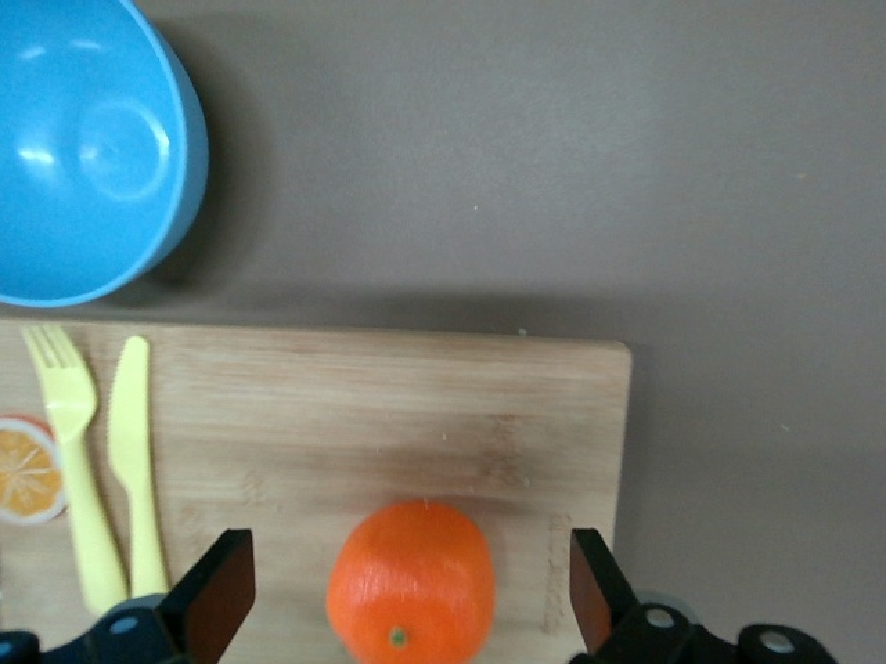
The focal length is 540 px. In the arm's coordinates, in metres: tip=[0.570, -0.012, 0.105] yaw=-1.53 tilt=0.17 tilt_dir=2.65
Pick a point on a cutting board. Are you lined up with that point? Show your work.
Cutting board: pixel (416, 415)
Spot straight below the gripper: (443, 421)
Offset right in the image ≈ -0.013 m
Offset up in the image ≈ 0.003 m
Image right, in the arm's axes = (cos(yaw), sin(yaw)) = (cos(-1.53), sin(-1.53)) = (0.041, -0.999)
Image up, in the arm's axes = (-sin(yaw), cos(yaw)) = (0.999, 0.041)
Move = offset right * image right + offset up * image up = -0.013 * (0.041, -0.999) + 0.003 * (0.999, 0.041) = (0.002, 0.013) m
New position = tip + move = (0.570, -0.012) + (0.002, 0.013) = (0.572, 0.001) m
Length of the move = sqrt(0.002^2 + 0.013^2) = 0.013 m
Lined up (within 0.02 m)? 0.013 < 0.02, so yes
